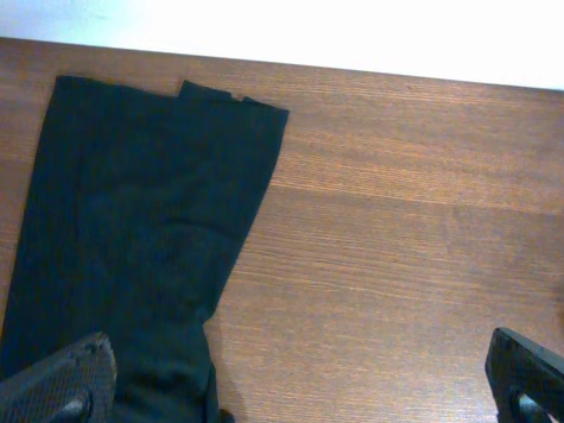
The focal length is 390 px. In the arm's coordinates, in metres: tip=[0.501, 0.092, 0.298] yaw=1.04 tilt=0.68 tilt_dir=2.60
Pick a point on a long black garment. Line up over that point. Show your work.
Long black garment: at (153, 165)
Spot straight below the gripper: (300, 312)
Error right in the picture ≈ -0.160 m
Error up in the picture ≈ 0.153 m
Picture right, in the arm's axes = (cos(yaw), sin(yaw)) = (cos(1.04), sin(1.04)) = (0.506, 0.862)
Picture up, in the arm's axes = (-sin(yaw), cos(yaw)) = (-0.862, 0.506)
Move = error right × picture right + error up × picture up = -0.160 × (0.506, 0.862) + 0.153 × (-0.862, 0.506) = (-0.213, -0.061) m
Goal = tip + move = (0.501, 0.092) + (-0.213, -0.061) = (0.288, 0.031) m
Distance to move = √((-0.213)² + (-0.061)²) = 0.222 m
Lined up before the move (within 0.02 m)? 0.222 ≥ 0.02, so no
